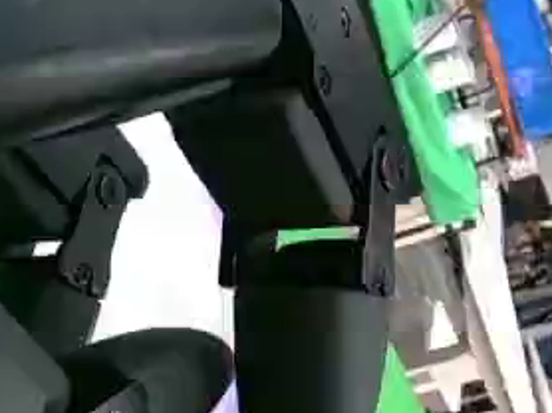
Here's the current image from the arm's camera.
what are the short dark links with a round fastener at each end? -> They look like pivot links joining segments of the black robot gripper.
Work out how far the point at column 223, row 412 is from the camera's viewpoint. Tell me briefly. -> 0.34 meters from the camera.
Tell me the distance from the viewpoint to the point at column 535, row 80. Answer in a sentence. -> That's 1.19 meters.
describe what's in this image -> A close-up of black jointed gripper parts fills most of the frame, with a white area and a green surface behind them and a blurry, cluttered background on the right.
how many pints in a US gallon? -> 8 pints
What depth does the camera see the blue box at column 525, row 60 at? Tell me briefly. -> 1.19 meters, roughly.
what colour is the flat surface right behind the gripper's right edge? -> Bright green
